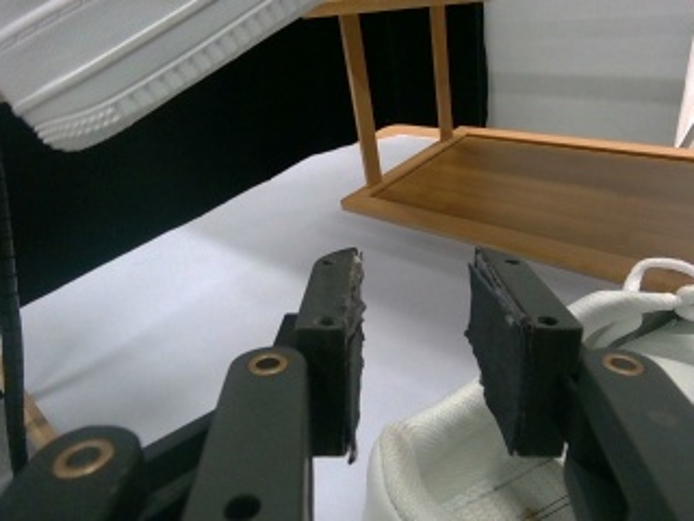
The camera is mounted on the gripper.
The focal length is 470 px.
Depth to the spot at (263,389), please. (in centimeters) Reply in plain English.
The depth is 6.6 centimetres.

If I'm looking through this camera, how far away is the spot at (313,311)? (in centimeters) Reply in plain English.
Somewhere near 8.1 centimetres.

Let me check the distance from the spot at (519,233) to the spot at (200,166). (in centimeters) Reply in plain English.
Just about 107.5 centimetres.

